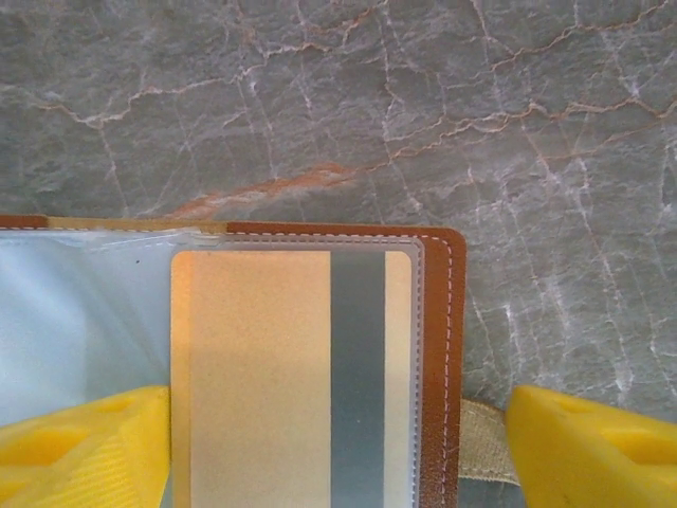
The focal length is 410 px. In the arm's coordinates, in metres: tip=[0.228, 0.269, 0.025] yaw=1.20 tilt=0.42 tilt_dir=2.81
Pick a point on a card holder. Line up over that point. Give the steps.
Card holder: pixel (436, 350)
Spot straight below the gripper: (344, 406)
Gap right in the image ≈ 0.021 m
Gap up in the image ≈ 0.011 m
Image right, in the arm's axes = (cos(yaw), sin(yaw)) = (cos(1.20), sin(1.20)) = (0.362, 0.932)
Image up, in the arm's axes = (-sin(yaw), cos(yaw)) = (-0.932, 0.362)
Move = gap right × image right + gap up × image up = 0.021 × (0.362, 0.932) + 0.011 × (-0.932, 0.362) = (-0.003, 0.024) m
Target = tip + move = (0.228, 0.269) + (-0.003, 0.024) = (0.225, 0.293) m
Distance to move = √((-0.003)² + 0.024²) = 0.024 m
Already lined up (within 0.02 m)? 0.024 ≥ 0.02, so no
